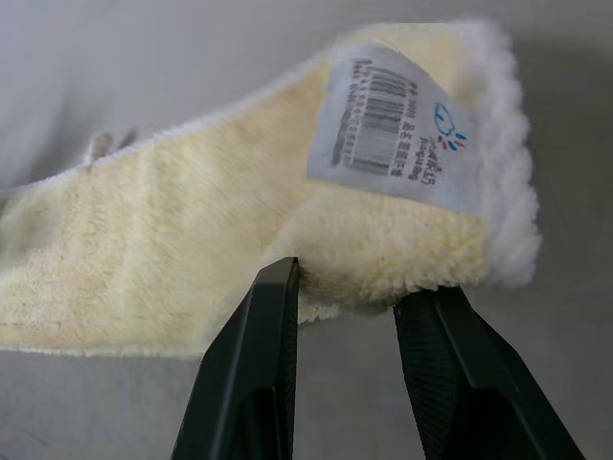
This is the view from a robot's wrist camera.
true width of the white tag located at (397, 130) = 4 cm
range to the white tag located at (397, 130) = 8 cm
